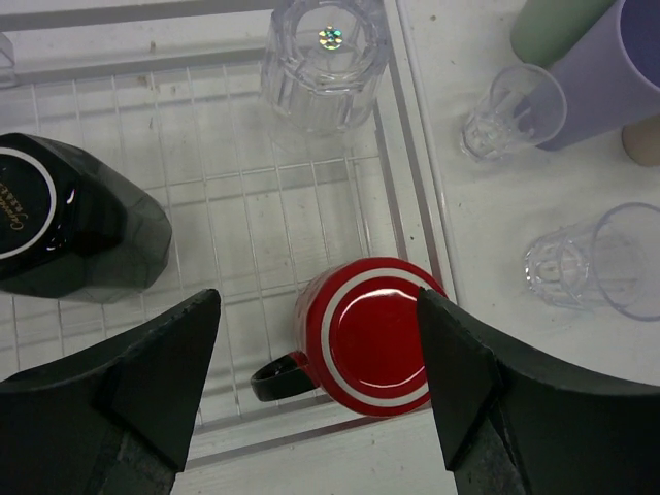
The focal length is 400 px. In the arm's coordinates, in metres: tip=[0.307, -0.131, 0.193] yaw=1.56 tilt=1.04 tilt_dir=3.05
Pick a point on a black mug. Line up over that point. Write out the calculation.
Black mug: pixel (86, 236)
Spot straight below the gripper: (303, 320)
Error right in the image ~ -0.097 m
Error up in the image ~ 0.035 m
Image right, in the arm's axes = (cos(yaw), sin(yaw)) = (cos(1.56), sin(1.56)) = (0.011, 1.000)
Image up, in the arm's axes = (-sin(yaw), cos(yaw)) = (-1.000, 0.011)
Move = error right * image right + error up * image up = -0.097 * (0.011, 1.000) + 0.035 * (-1.000, 0.011) = (-0.036, -0.097) m
New position = tip + move = (0.307, -0.131) + (-0.036, -0.097) = (0.271, -0.228) m
Length of the move = sqrt((-0.036)**2 + (-0.097)**2) = 0.103 m
Lined up before moving (within 0.02 m)? 0.103 >= 0.02, so no
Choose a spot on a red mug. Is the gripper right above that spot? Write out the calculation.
Red mug: pixel (356, 311)
Spot straight below the gripper: (303, 320)
Error right in the image ~ 0.026 m
Error up in the image ~ 0.004 m
Image right, in the arm's axes = (cos(yaw), sin(yaw)) = (cos(1.56), sin(1.56)) = (0.011, 1.000)
Image up, in the arm's axes = (-sin(yaw), cos(yaw)) = (-1.000, 0.011)
Move = error right * image right + error up * image up = 0.026 * (0.011, 1.000) + 0.004 * (-1.000, 0.011) = (-0.004, 0.026) m
New position = tip + move = (0.307, -0.131) + (-0.004, 0.026) = (0.303, -0.105) m
Length of the move = sqrt((-0.004)**2 + 0.026**2) = 0.026 m
Lined up (within 0.02 m)? 0.026 >= 0.02, so no
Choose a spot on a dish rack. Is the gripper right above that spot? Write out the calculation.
Dish rack: pixel (264, 216)
Spot straight below the gripper: (303, 320)
Error right in the image ~ -0.025 m
Error up in the image ~ 0.087 m
Image right, in the arm's axes = (cos(yaw), sin(yaw)) = (cos(1.56), sin(1.56)) = (0.011, 1.000)
Image up, in the arm's axes = (-sin(yaw), cos(yaw)) = (-1.000, 0.011)
Move = error right * image right + error up * image up = -0.025 * (0.011, 1.000) + 0.087 * (-1.000, 0.011) = (-0.087, -0.024) m
New position = tip + move = (0.307, -0.131) + (-0.087, -0.024) = (0.220, -0.155) m
Length of the move = sqrt((-0.087)**2 + (-0.024)**2) = 0.090 m
Lined up (within 0.02 m)? 0.090 >= 0.02, so no
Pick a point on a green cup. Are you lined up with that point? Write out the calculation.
Green cup: pixel (549, 26)
Spot straight below the gripper: (303, 320)
Error right in the image ~ 0.205 m
Error up in the image ~ 0.244 m
Image right, in the arm's axes = (cos(yaw), sin(yaw)) = (cos(1.56), sin(1.56)) = (0.011, 1.000)
Image up, in the arm's axes = (-sin(yaw), cos(yaw)) = (-1.000, 0.011)
Move = error right * image right + error up * image up = 0.205 * (0.011, 1.000) + 0.244 * (-1.000, 0.011) = (-0.242, 0.208) m
New position = tip + move = (0.307, -0.131) + (-0.242, 0.208) = (0.065, 0.077) m
Length of the move = sqrt((-0.242)**2 + 0.208**2) = 0.319 m
Lined up (within 0.02 m)? 0.319 >= 0.02, so no
